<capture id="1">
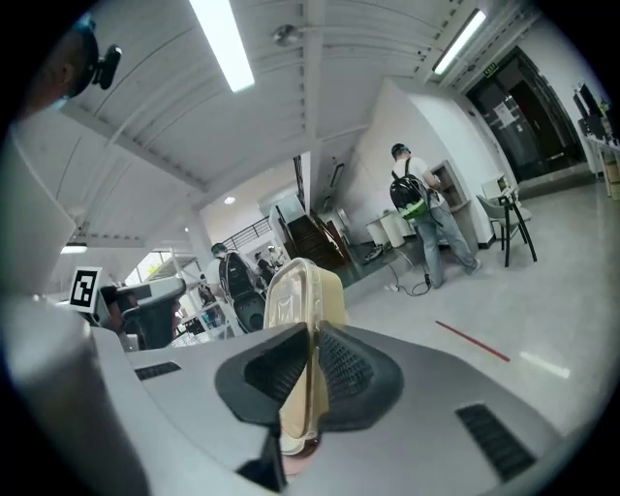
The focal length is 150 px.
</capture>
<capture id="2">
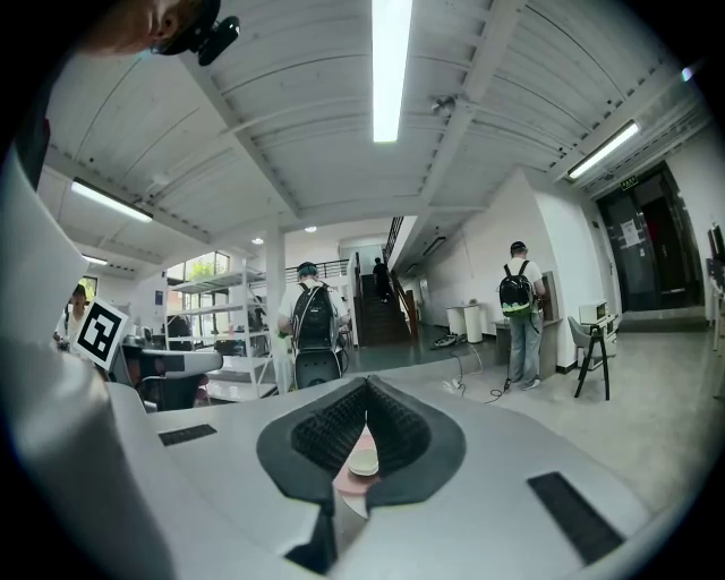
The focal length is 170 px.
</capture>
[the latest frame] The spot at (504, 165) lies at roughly 1.85 meters from the camera.
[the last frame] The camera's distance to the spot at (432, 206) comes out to 2.71 meters.
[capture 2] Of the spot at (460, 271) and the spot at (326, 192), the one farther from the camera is the spot at (460, 271).
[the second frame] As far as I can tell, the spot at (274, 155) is 1.57 meters from the camera.
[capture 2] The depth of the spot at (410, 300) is 4.71 meters.
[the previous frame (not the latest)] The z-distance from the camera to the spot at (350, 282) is 2.62 meters.
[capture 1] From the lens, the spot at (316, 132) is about 2.11 meters away.
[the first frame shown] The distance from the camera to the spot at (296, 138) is 2.29 meters.
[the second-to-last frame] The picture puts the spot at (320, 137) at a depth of 2.31 meters.
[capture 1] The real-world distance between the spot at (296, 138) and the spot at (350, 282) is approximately 2.83 meters.
